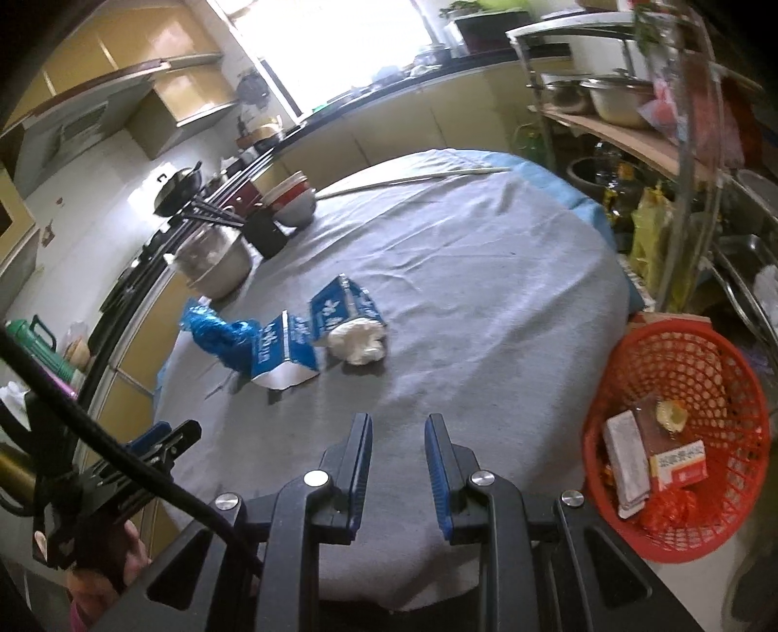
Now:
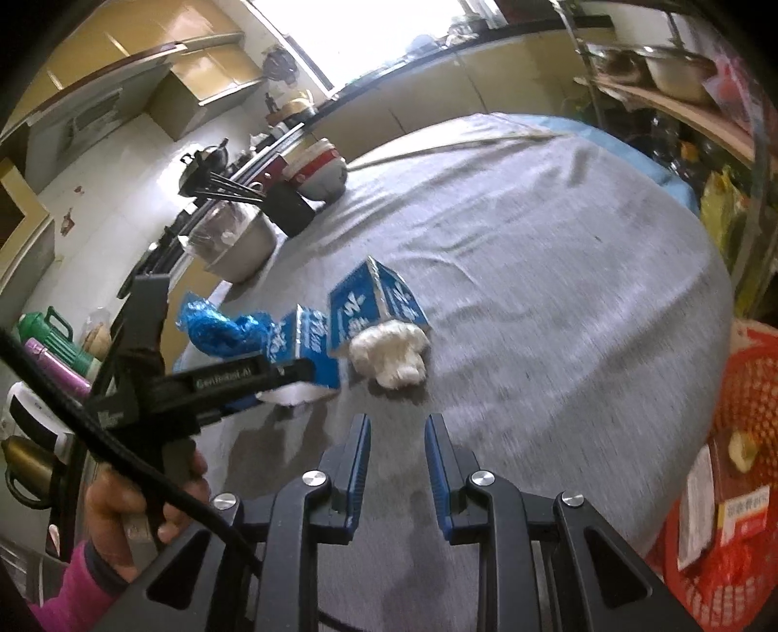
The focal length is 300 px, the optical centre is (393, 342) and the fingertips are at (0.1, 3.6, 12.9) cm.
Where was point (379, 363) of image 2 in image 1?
[350, 346]
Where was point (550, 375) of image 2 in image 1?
[471, 348]
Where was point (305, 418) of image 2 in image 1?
[292, 398]
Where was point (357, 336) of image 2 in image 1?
[334, 328]
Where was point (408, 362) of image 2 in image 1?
[371, 346]
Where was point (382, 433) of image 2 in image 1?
[353, 400]
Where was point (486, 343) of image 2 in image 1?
[426, 331]
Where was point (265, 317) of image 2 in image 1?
[256, 323]
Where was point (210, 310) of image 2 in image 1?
[210, 314]
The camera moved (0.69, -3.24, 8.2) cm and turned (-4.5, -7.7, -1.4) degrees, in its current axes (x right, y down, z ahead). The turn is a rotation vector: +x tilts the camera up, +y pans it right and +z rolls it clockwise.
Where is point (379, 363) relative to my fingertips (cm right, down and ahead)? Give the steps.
In image 1: (350, 346)
Lens distortion: small
Without the rotation = (350, 346) rotated by (4.5, 7.7, 1.4) degrees = (391, 322)
Shift in y = 322 - 363 = -41 px
Pixels from centre = 322 - 342 = -20 px
Depth = (focal length * move down - pixels from centre * move ahead) / shift = (300 * (-3.24) - (-20) * 8.2) / (-41) = (-972 - (-164)) / (-41) = -808 / (-41) = 19.7 cm
Right of the camera = (x - centre x) * depth / focal length = (379 - 393) * 19.7 / 300 = -0.9 cm
Down from the camera = (y - centre y) * depth / focal length = (363 - 342) * 19.7 / 300 = 1.4 cm
Offset = (right, down, depth) - fingertips = (-0.9, 1.4, 19.7) - (0.1, 3.6, 12.9) = (-1.0, -2.2, 6.8) cm
Between the fingers? no
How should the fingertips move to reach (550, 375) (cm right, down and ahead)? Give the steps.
In image 1: (471, 348)
Lens distortion: too large to triangulate
Depth ~ 16.1 cm
Right of the camera ~ 9.4 cm
Down from the camera ~ 2.0 cm
Offset = (right, down, depth) - fingertips = (9.4, 2.0, 16.1) - (0.1, 3.6, 12.9) = (9.3, -1.6, 3.2) cm
Between the fingers? no
